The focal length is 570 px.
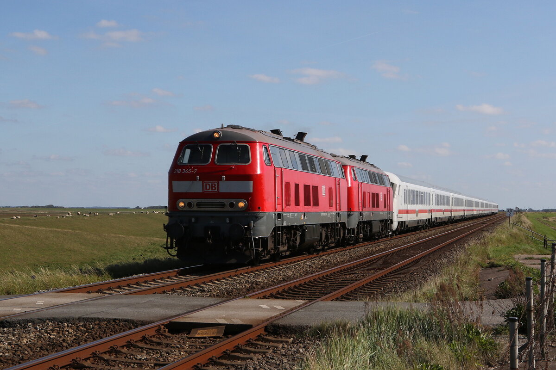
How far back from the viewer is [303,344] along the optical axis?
763 centimetres

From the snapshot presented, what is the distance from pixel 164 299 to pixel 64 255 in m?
25.5

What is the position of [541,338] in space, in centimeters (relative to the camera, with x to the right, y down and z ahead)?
(308, 180, 669)

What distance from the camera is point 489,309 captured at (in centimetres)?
997

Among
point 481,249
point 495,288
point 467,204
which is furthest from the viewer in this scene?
point 467,204

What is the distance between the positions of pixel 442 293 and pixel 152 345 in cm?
396

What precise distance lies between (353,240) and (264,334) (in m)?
19.3

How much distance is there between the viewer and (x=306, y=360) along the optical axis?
259 inches

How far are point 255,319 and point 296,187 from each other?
389 inches

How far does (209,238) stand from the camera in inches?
611

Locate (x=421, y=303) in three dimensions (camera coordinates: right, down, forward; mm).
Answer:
(2626, 2161, 10430)

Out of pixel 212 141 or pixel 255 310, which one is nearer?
pixel 255 310

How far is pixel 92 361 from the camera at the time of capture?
673 cm

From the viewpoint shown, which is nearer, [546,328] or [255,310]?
[546,328]

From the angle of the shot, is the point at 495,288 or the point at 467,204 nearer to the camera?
the point at 495,288

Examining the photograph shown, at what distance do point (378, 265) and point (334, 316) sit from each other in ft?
32.1

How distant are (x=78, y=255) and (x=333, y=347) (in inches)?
1221

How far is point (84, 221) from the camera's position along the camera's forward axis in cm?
5331

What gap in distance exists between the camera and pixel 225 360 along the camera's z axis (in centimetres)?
688

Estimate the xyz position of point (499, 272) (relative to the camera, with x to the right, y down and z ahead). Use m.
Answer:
(6.51, 2.56, 16.78)

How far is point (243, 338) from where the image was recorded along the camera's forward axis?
7.63m

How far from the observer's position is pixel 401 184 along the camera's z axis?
39406 mm

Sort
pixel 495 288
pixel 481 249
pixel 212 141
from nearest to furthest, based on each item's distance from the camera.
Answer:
pixel 495 288, pixel 212 141, pixel 481 249
